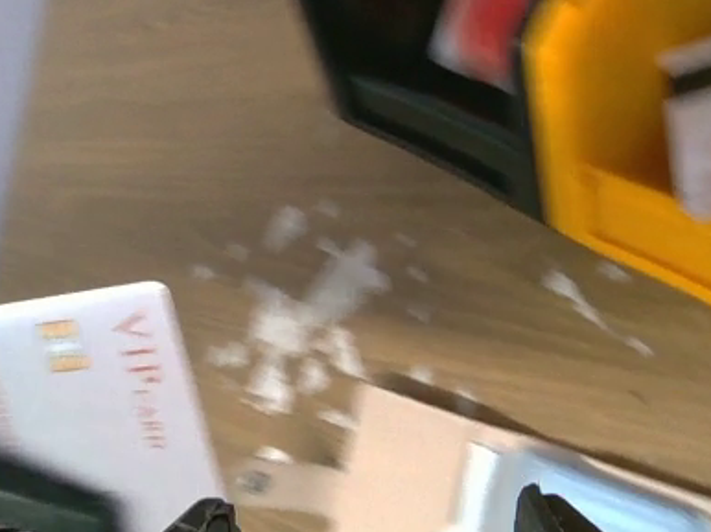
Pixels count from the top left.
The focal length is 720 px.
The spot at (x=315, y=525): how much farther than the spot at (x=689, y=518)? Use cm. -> roughly 11.5 centimeters
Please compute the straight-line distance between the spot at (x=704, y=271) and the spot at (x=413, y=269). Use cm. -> roughly 13.8 centimeters
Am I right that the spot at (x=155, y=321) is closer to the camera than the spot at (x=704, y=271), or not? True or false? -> true
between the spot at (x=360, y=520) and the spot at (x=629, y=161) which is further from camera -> the spot at (x=360, y=520)
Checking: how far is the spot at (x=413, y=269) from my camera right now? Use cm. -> roughly 30.4 centimeters
